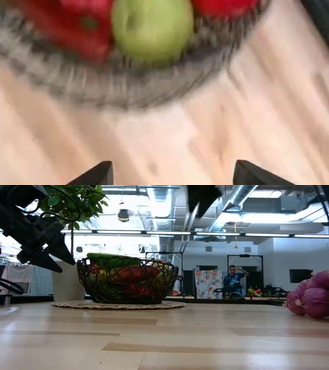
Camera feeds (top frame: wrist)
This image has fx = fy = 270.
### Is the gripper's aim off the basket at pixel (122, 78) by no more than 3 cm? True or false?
false

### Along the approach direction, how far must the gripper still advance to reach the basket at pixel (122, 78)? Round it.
The basket at pixel (122, 78) is 10 in ahead.

